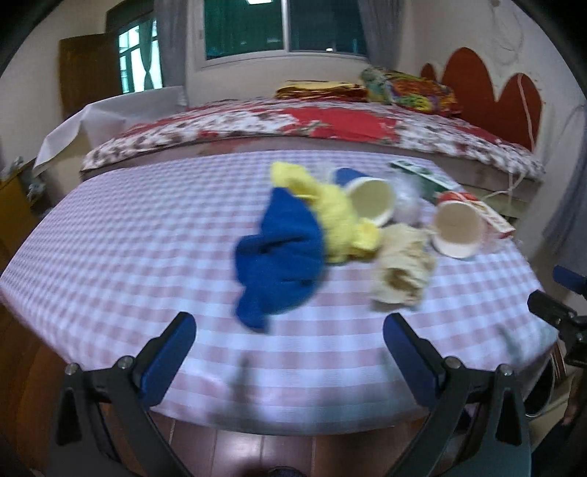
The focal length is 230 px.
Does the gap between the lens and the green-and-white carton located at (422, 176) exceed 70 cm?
no

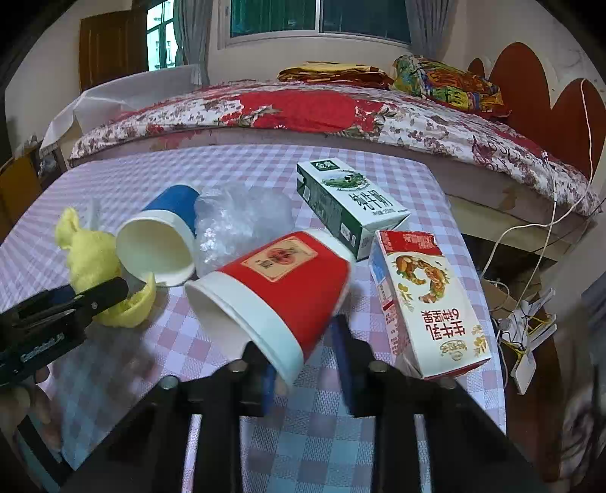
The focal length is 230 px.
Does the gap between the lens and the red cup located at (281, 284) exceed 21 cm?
no

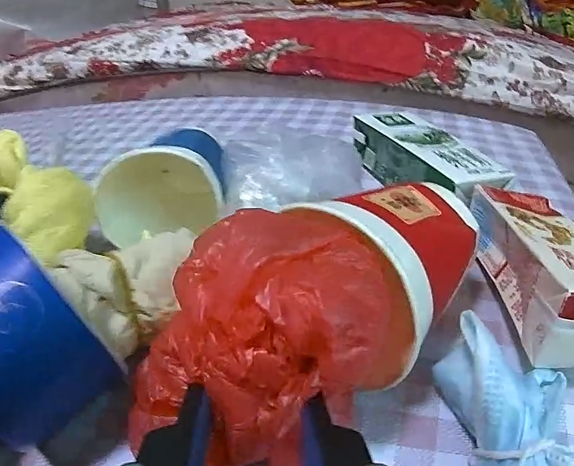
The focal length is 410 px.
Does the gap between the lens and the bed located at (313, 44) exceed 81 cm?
no

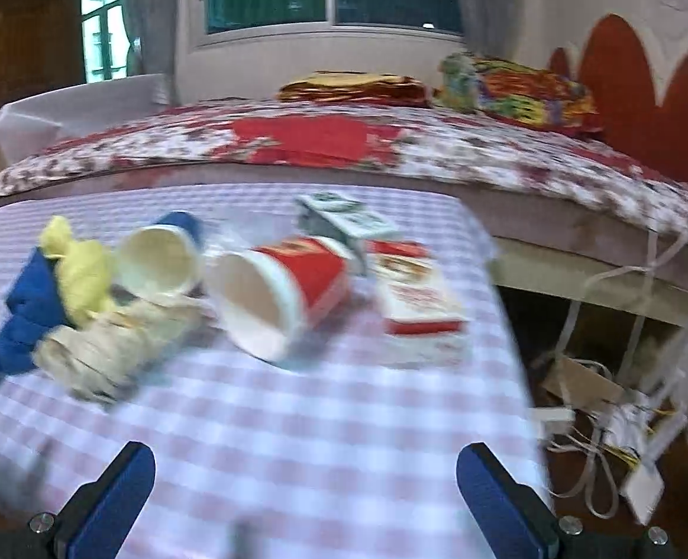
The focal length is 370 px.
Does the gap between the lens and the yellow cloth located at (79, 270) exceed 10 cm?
yes

